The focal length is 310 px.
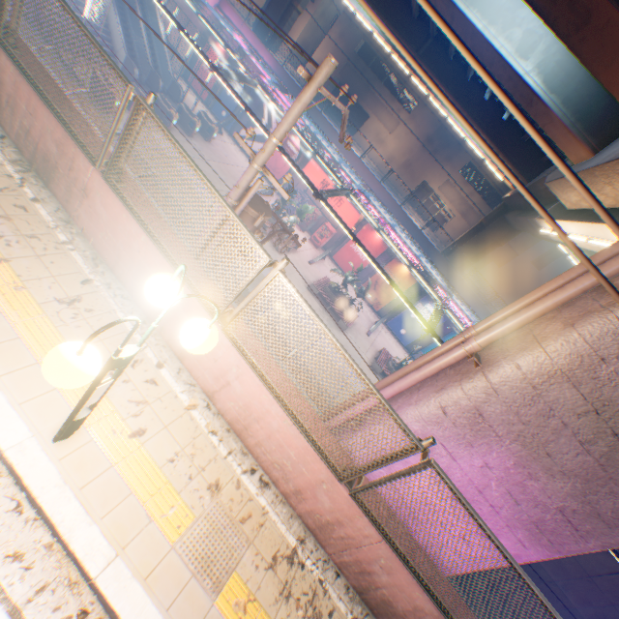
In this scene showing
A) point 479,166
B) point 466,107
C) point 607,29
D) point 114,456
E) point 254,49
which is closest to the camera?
point 114,456

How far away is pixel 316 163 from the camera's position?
25594 mm

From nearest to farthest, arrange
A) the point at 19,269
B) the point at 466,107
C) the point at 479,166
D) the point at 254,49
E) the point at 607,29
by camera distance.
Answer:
the point at 19,269 < the point at 607,29 < the point at 466,107 < the point at 254,49 < the point at 479,166

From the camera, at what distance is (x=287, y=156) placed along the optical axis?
41.9 ft

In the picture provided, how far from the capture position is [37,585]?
257 cm

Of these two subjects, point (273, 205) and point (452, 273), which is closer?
point (273, 205)

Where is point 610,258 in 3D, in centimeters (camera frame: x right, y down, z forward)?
(403, -68, 414)

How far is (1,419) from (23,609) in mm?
1543

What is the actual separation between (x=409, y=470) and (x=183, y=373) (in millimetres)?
3139

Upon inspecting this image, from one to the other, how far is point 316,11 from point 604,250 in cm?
5340

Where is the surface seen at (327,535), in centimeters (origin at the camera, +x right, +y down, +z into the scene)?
(24, 302, 414)

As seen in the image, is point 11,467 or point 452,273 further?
point 452,273

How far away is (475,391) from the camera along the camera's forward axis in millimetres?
4484

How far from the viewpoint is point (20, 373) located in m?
3.15

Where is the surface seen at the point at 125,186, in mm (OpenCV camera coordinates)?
(-2544, -1703, 4273)

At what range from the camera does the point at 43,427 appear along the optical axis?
3029 millimetres

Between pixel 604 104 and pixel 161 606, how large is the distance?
15.7 meters

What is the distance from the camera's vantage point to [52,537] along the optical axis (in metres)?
2.78

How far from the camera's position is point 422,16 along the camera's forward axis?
1952 cm

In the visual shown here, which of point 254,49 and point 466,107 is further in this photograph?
point 254,49

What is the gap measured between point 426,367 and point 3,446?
5206 mm

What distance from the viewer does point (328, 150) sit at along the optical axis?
18281 millimetres

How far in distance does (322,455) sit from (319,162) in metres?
14.8
